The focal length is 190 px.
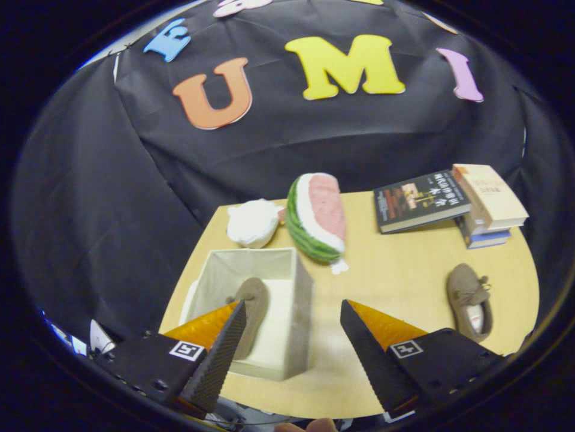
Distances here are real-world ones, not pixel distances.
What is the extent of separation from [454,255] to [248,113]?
829mm

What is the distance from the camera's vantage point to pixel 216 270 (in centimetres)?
36.8

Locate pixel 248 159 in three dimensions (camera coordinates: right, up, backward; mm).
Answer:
(-161, 259, -742)

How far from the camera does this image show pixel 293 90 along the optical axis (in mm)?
523

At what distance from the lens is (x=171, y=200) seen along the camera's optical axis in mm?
871

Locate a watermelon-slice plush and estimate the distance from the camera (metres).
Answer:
(317,218), 0.414 metres

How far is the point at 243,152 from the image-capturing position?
2.357 feet

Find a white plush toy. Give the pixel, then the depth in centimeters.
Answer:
(252, 224), 51.1 centimeters

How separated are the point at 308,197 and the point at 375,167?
40.0 centimetres

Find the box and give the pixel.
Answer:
(280, 308)

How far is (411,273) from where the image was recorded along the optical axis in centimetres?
35.8

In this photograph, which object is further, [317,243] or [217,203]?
[217,203]

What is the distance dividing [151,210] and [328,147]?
2.830ft

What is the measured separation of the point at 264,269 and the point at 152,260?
2.449 ft

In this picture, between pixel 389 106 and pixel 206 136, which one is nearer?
pixel 389 106

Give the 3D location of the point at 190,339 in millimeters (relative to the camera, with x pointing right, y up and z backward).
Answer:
(-57, -79, -75)

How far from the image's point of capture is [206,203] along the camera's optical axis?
93.9 centimetres

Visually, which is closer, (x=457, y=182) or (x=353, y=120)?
(x=457, y=182)

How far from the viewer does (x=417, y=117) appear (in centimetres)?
48.1

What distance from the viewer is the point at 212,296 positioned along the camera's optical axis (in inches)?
13.21

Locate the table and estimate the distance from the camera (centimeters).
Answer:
(389, 270), 38.6 centimeters
